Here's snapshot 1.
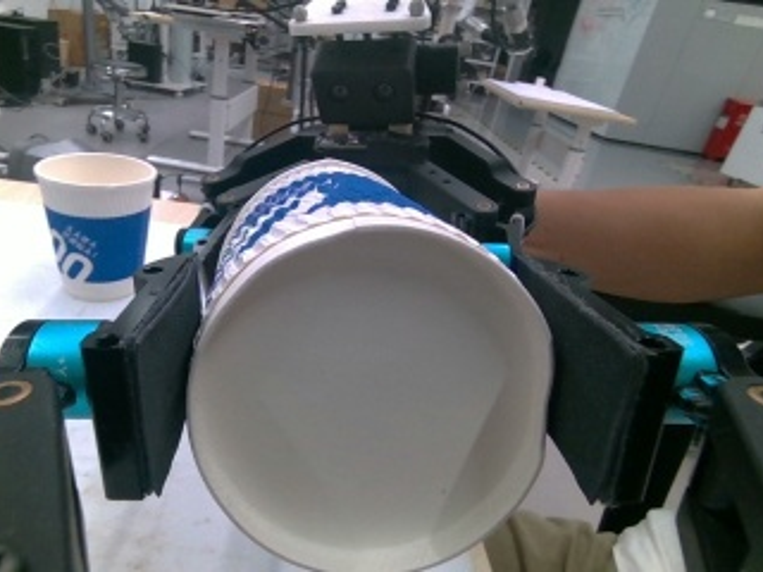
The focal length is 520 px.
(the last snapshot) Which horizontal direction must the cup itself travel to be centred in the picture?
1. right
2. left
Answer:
1. right
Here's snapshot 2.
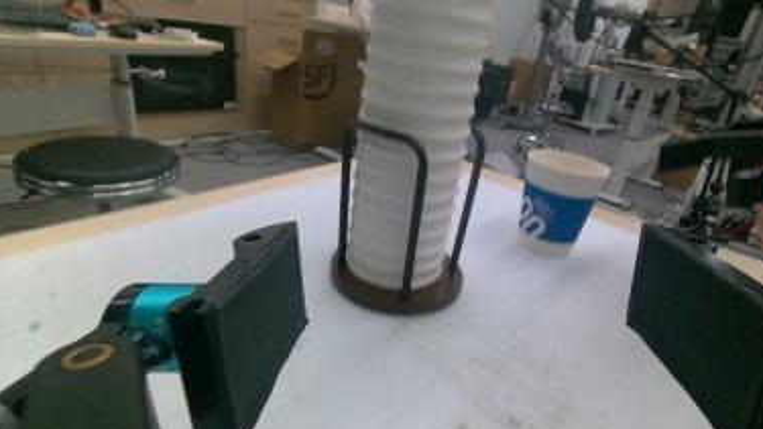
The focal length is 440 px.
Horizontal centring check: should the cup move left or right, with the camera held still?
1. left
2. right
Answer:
1. left
